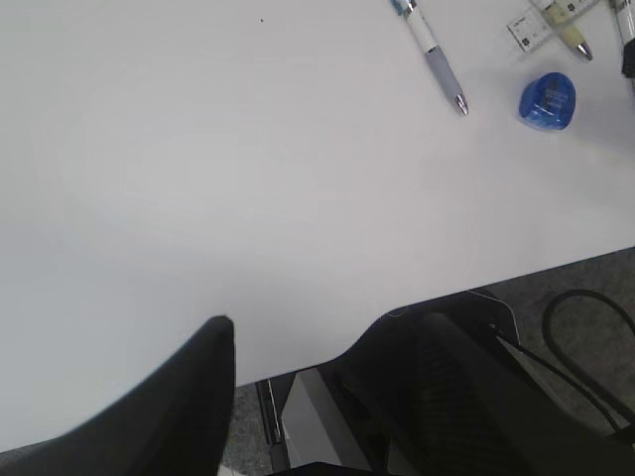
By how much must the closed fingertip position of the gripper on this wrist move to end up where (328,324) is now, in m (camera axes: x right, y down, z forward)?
(0.005, 0.043, 0.234)

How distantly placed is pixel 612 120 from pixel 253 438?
0.97m

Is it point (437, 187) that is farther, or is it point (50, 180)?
point (437, 187)

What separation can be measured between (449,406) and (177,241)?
10.73 inches

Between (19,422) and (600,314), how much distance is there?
4.385 feet

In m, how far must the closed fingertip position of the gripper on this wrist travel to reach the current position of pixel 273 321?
0.23

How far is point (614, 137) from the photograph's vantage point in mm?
397

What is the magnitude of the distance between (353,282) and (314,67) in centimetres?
16.0

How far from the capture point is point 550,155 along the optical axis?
387mm

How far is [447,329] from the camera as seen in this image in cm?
10.8

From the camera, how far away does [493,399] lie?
8.1 cm

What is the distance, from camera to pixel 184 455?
82 mm

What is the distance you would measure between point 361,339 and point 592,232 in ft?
0.67

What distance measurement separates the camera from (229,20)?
0.35 meters

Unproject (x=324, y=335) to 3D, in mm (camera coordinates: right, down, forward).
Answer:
(5, 82, 354)

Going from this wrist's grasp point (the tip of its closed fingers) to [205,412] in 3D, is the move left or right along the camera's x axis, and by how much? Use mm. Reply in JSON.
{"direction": "left", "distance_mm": 24}

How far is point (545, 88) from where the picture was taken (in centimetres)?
37.2

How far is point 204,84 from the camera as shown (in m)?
0.34

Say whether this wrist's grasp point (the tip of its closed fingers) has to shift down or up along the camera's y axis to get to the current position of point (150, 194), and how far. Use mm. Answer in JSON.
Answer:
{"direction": "up", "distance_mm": 50}

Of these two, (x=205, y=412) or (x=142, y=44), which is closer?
(x=205, y=412)

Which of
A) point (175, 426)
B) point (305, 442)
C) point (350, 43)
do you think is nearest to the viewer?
point (175, 426)

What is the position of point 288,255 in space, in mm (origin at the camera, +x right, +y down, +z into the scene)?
(-22, 24, 351)

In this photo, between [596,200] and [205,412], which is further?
[596,200]

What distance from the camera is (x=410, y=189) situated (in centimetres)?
36.8

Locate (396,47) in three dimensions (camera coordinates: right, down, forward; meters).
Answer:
(0.059, -0.132, 0.370)

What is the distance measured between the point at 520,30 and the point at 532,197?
13.1 centimetres

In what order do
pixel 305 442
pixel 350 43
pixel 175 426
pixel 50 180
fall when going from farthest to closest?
pixel 305 442, pixel 350 43, pixel 50 180, pixel 175 426
